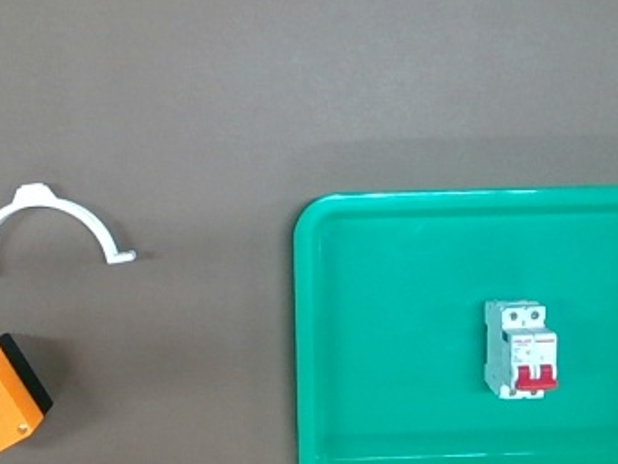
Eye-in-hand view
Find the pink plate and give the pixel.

I can't find the pink plate in this picture.

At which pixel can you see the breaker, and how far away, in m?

(521, 348), 0.555 meters

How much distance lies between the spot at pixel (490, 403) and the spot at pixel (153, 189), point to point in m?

0.348 meters

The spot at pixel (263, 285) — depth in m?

0.599 meters

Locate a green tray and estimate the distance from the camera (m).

(330, 376), 0.613 meters

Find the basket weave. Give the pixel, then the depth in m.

I can't find the basket weave in this picture.

